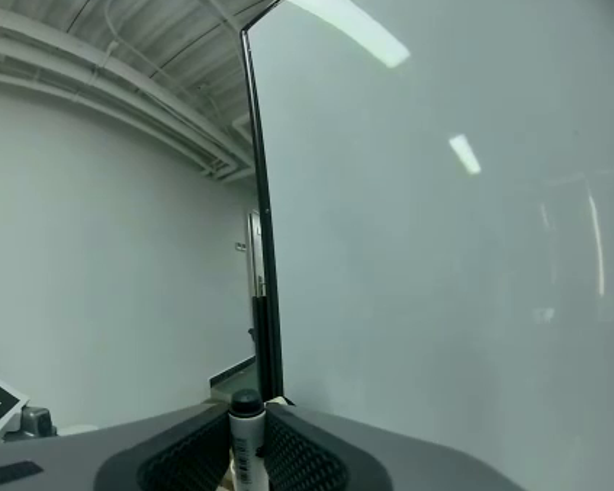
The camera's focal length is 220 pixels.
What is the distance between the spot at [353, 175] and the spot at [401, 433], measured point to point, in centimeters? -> 26.5 cm.
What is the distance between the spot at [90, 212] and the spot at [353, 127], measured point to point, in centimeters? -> 156.4 cm.
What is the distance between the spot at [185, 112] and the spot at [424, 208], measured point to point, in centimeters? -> 183.8 cm.
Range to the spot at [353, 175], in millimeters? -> 240 mm.
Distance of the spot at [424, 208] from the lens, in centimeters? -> 19.9 cm.
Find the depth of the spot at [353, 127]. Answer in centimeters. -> 24.6 cm.
